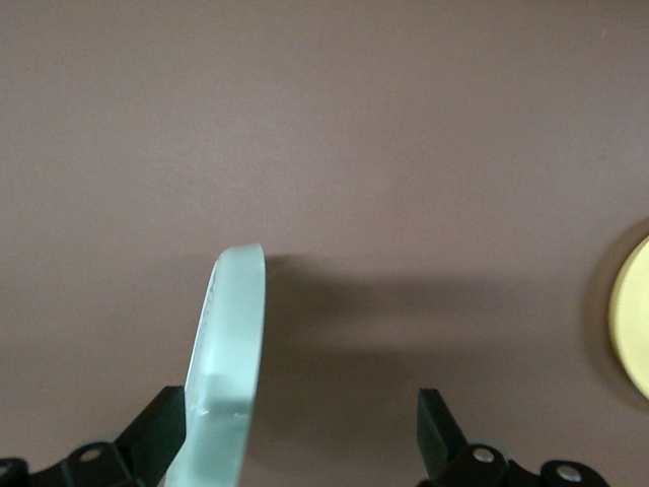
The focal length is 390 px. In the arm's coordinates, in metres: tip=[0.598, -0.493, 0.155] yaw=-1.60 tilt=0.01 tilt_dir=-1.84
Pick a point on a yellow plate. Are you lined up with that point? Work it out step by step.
Yellow plate: pixel (630, 298)
Spot straight below the gripper: (312, 306)
Offset right in the picture ≈ 0.261 m
Offset up in the picture ≈ 0.001 m
Picture right, in the arm's axes = (cos(yaw), sin(yaw)) = (cos(-1.60), sin(-1.60)) = (-0.029, -1.000)
Picture up, in the arm's axes = (-sin(yaw), cos(yaw)) = (1.000, -0.029)
Move = offset right · picture right + offset up · picture up = 0.261 · (-0.029, -1.000) + 0.001 · (1.000, -0.029) = (-0.007, -0.261) m
Target = tip + move = (0.598, -0.493) + (-0.007, -0.261) = (0.591, -0.754) m
Length of the move = √((-0.007)² + (-0.261)²) = 0.261 m
Lined up (within 0.02 m)? 0.261 ≥ 0.02, so no
